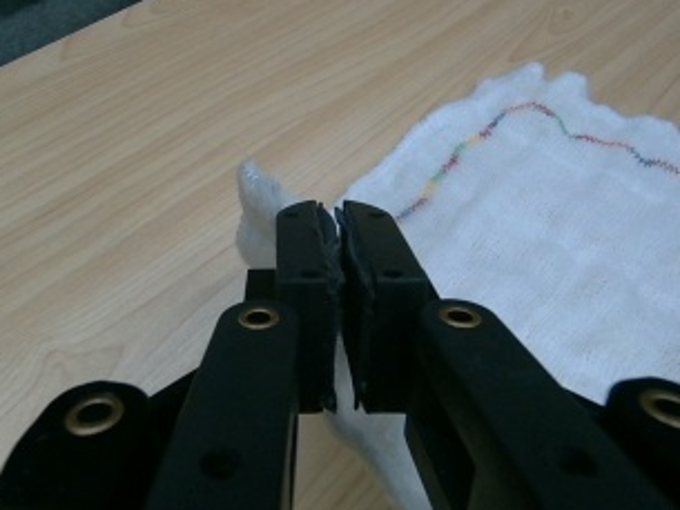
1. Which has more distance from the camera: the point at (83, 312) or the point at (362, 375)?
The point at (83, 312) is further away.
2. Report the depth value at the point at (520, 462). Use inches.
Roughly 2.1 inches from the viewpoint.
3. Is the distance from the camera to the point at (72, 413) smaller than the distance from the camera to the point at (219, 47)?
Yes.
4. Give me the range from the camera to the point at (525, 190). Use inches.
About 9.0 inches from the camera.
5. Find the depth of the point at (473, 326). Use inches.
Roughly 3.0 inches.
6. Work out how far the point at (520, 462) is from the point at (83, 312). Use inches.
Looks like 6.7 inches.
